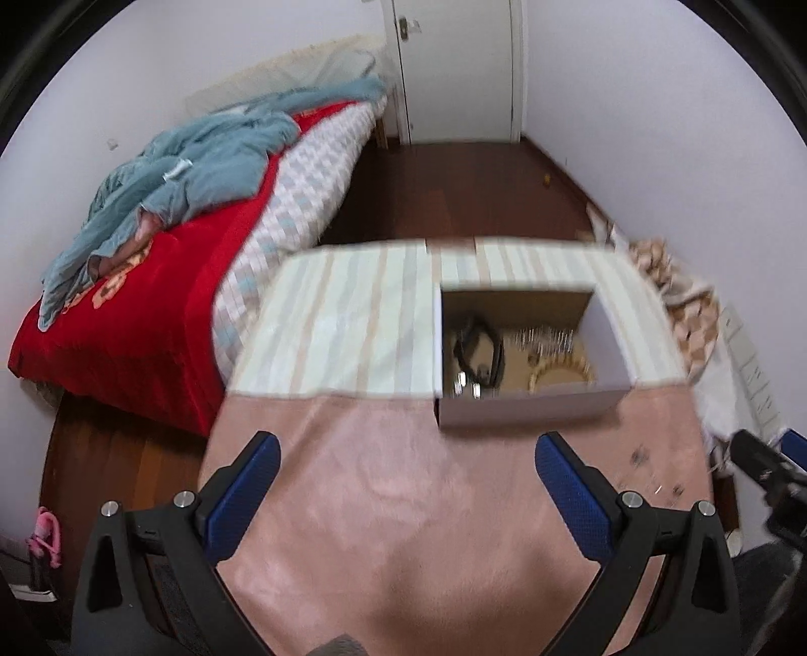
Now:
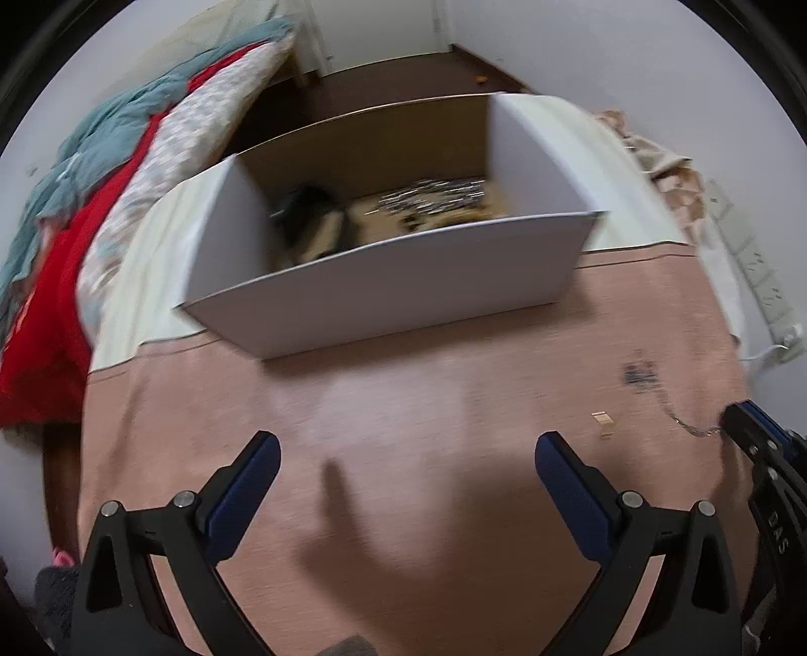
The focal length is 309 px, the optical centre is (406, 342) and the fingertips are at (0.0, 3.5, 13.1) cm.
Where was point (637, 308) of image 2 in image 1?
[644, 423]
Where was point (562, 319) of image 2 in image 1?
[604, 425]
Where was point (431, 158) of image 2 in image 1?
[550, 316]
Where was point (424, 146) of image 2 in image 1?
[550, 310]
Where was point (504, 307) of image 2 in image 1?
[578, 417]
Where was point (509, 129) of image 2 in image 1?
[599, 316]
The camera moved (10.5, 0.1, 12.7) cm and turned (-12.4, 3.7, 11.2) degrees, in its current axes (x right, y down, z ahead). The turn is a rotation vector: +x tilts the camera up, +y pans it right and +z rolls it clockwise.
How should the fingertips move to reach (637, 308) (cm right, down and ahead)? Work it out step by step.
Same point in image 1: (644, 423)
Lens distortion: too large to triangulate
Depth by eye ≈ 14.7 cm
Right of the camera ≈ 13.9 cm
Down from the camera ≈ -2.0 cm
Offset = (right, down, depth) - fingertips = (13.9, -2.0, 14.7) - (0.0, 3.5, 13.1) = (13.9, -5.5, 1.6) cm
Would closing now pinch that exact spot? no
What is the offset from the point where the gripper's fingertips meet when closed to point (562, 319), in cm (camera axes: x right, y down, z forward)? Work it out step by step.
Same point in image 1: (604, 425)
Lens distortion: too large to triangulate
Depth by eye ≈ 15.1 cm
Right of the camera ≈ 8.4 cm
Down from the camera ≈ -1.3 cm
Offset = (right, down, depth) - fingertips = (8.4, -1.3, 15.1) - (0.0, 3.5, 13.1) = (8.4, -4.8, 2.0) cm
Would closing now pinch that exact spot? no
